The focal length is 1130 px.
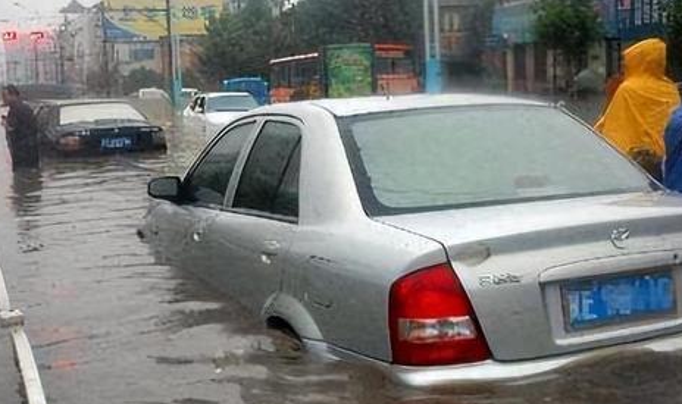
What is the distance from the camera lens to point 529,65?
3012 cm

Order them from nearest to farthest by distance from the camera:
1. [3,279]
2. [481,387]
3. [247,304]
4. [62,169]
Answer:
[481,387]
[247,304]
[3,279]
[62,169]

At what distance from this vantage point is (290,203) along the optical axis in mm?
4311

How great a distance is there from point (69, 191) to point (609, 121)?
742 cm

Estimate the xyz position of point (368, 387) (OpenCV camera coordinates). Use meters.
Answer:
(0.09, 0.59, 3.60)

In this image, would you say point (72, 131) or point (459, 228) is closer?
point (459, 228)

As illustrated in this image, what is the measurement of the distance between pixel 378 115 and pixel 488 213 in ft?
2.96

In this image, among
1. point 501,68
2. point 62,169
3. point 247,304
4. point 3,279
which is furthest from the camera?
point 501,68

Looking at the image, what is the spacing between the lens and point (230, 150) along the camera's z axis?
17.4 feet

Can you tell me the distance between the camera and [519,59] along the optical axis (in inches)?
1219

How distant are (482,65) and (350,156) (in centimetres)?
2456

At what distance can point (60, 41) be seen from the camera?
164 feet

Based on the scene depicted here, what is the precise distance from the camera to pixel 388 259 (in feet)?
11.3

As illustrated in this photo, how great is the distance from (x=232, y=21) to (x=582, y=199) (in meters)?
43.9

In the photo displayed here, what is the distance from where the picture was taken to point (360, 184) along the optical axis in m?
3.97

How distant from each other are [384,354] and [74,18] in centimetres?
4704

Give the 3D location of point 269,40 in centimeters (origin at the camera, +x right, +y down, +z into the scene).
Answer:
(-275, -625, 4390)

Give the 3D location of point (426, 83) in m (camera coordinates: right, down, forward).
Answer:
(1.95, -2.71, 25.70)

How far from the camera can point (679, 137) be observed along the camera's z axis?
5.76m

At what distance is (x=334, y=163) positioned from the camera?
4107 millimetres

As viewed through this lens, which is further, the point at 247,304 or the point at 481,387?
the point at 247,304

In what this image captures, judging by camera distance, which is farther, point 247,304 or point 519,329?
point 247,304

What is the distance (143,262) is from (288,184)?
276cm
